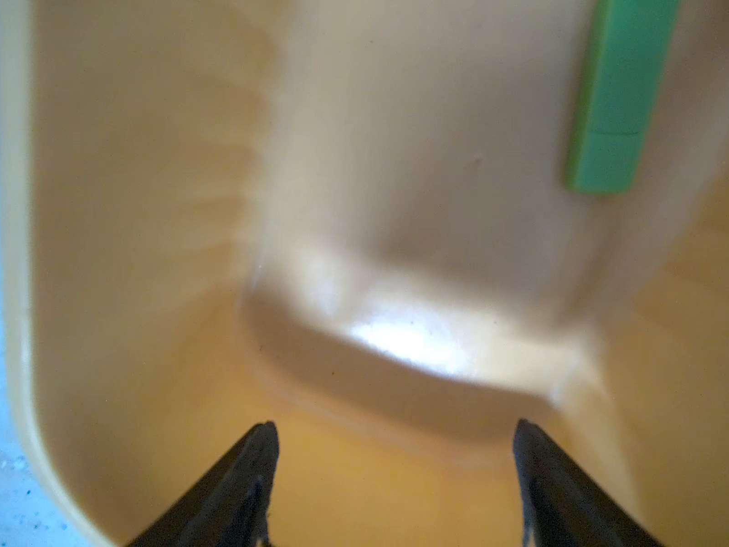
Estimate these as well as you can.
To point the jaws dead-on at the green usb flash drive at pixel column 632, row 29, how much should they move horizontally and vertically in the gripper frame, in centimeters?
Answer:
right 7.3, up 10.7
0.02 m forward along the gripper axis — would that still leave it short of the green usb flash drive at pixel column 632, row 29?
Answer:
Yep
